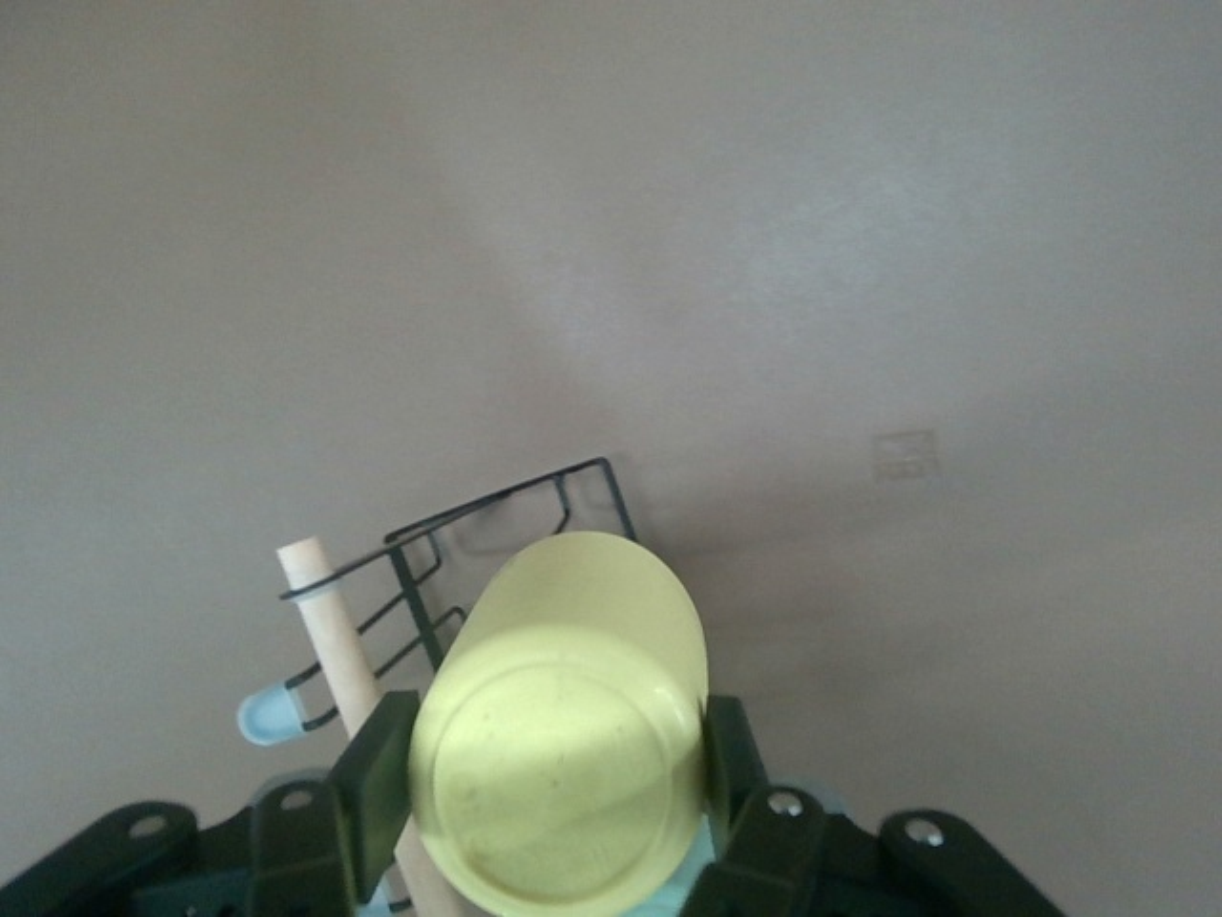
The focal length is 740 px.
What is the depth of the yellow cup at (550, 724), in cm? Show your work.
Actual size ≈ 5.3 cm
Endpoints: (415, 724), (701, 724)
Size in pixels = 701 - 415 = 286 px
Distance = focal length · actual size / size in pixels = 740 · 5.3 / 286 = 13.7 cm
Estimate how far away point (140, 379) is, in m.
0.424
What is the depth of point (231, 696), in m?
0.438
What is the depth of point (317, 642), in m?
0.222
